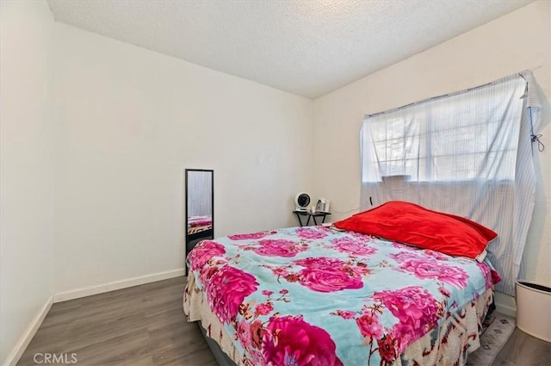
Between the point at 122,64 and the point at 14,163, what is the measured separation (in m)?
1.64

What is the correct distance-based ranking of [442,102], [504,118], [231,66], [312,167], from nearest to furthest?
[504,118] → [442,102] → [231,66] → [312,167]

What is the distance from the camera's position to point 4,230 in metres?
1.40

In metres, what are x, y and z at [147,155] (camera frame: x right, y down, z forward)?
(-1.50, -0.32, 2.77)

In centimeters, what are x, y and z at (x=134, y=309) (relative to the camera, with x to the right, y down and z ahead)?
(-127, 114, 213)

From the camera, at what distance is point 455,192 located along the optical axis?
2.44m

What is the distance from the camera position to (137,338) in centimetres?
172

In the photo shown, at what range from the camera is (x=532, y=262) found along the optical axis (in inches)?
78.7

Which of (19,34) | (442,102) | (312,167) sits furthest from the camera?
(312,167)

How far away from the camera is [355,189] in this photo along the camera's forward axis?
3496 mm

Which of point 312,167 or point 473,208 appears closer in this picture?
point 473,208

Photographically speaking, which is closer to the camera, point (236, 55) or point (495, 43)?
point (495, 43)

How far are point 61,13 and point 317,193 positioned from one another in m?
3.79

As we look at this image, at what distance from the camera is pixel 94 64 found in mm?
2492

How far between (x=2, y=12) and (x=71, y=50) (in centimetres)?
120

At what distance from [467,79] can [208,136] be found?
298cm

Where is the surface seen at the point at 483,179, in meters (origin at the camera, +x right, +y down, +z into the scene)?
(1.96, -0.03, 2.23)

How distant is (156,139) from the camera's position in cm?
283

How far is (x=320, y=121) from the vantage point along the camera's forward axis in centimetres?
416

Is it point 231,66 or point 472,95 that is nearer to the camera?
point 472,95

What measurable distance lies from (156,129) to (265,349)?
2706mm

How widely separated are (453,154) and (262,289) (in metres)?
2.44

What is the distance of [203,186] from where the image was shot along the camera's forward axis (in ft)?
10.3
